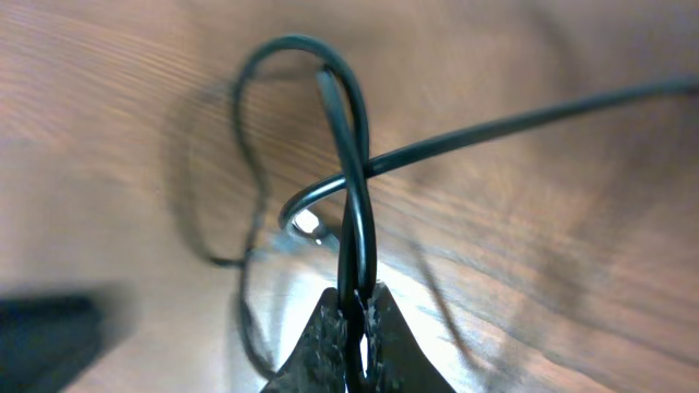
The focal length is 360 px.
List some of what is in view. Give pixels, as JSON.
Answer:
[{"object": "black cable", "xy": [355, 197]}]

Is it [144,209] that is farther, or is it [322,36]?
[144,209]

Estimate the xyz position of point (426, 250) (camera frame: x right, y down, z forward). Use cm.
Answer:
(5.1, 3.5, 22.4)

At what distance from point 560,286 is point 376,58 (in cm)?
18.2

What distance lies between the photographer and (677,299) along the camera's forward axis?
177 millimetres

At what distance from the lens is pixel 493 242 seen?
0.210m

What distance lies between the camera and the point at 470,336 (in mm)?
212

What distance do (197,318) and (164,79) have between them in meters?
0.212

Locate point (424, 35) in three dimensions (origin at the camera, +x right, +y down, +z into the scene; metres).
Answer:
(0.051, -0.105, 0.232)

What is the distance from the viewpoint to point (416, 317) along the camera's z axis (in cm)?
22.4

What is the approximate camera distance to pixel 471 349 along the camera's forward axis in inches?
8.31

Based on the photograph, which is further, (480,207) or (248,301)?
(248,301)

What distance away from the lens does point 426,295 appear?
0.730 feet

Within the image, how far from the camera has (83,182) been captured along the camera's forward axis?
35.2cm

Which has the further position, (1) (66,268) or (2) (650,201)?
(1) (66,268)

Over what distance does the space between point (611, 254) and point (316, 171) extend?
183 millimetres

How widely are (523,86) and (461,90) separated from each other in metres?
0.035

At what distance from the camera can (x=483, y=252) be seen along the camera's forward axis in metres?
0.212
